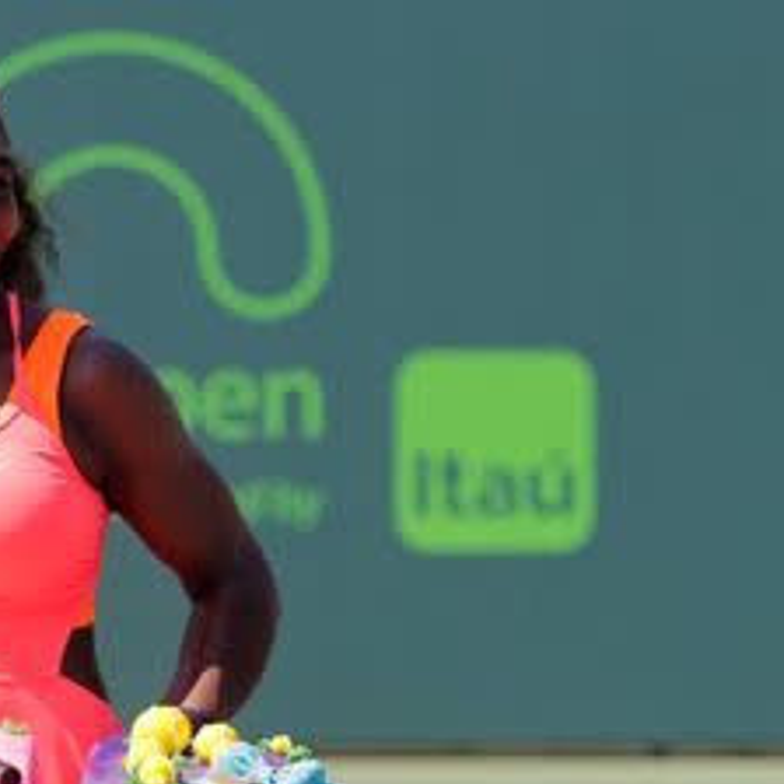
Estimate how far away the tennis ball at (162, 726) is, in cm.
759.0
